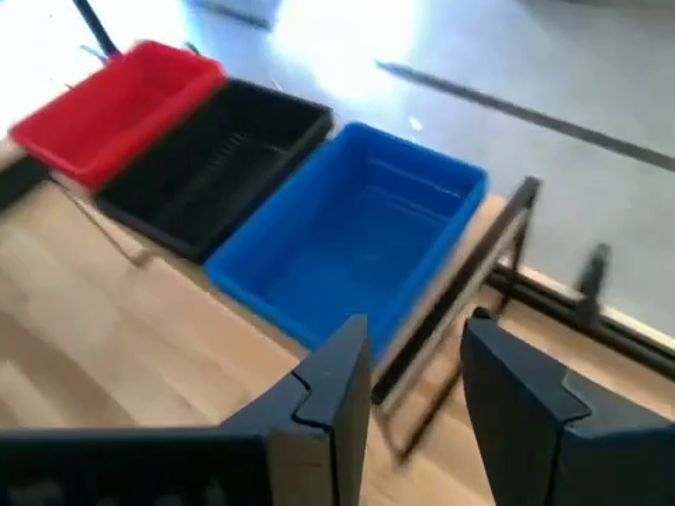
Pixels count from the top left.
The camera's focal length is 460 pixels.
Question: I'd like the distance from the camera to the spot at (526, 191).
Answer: 328 millimetres

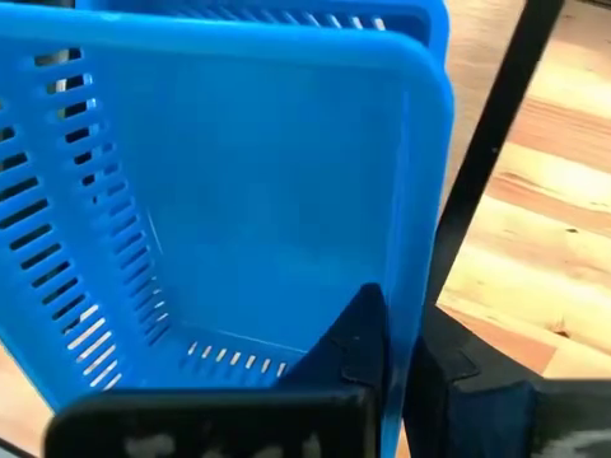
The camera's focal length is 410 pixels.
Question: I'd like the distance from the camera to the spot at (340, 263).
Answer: 169 millimetres

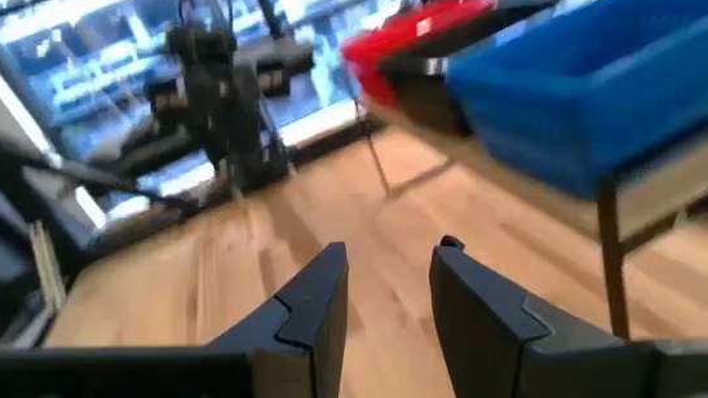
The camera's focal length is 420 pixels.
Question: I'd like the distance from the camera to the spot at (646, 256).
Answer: 370 millimetres

